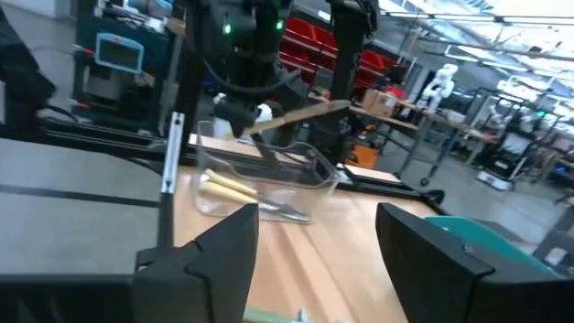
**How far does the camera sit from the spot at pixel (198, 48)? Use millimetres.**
355

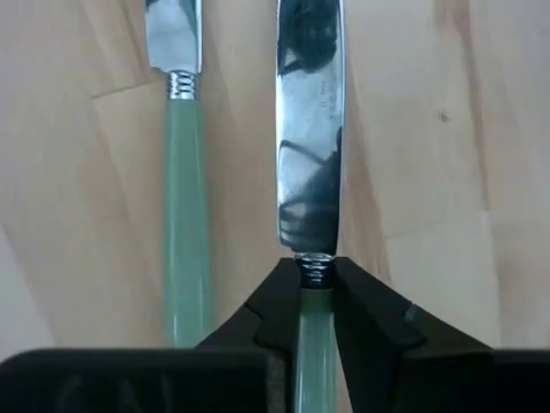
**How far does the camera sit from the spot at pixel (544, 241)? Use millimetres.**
149

